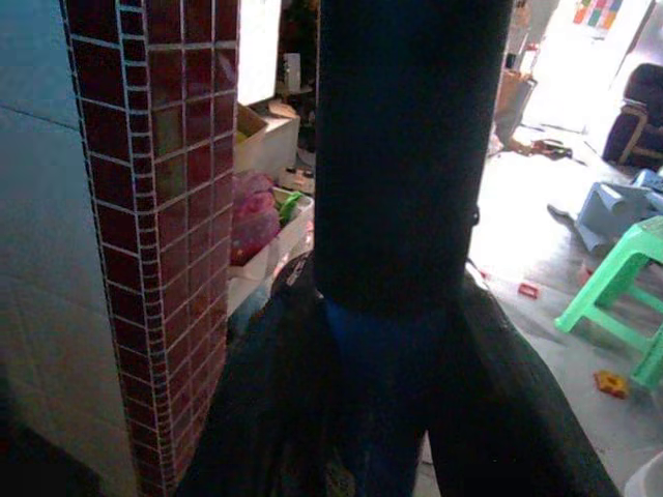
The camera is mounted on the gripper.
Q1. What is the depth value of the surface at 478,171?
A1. The depth is 6.1 centimetres.

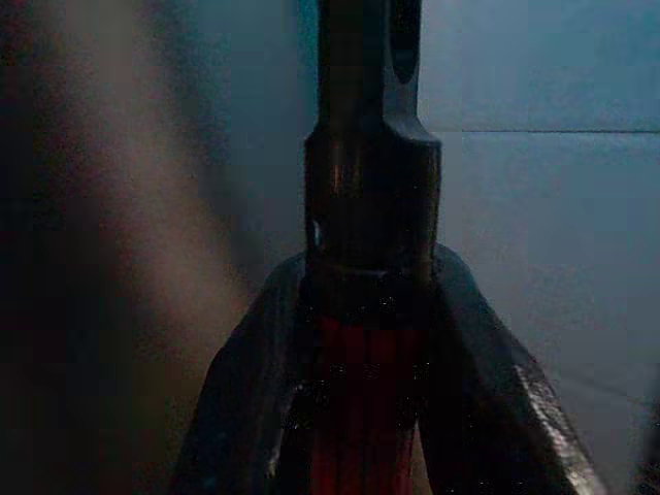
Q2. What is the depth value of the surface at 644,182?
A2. The depth is 29.4 centimetres.

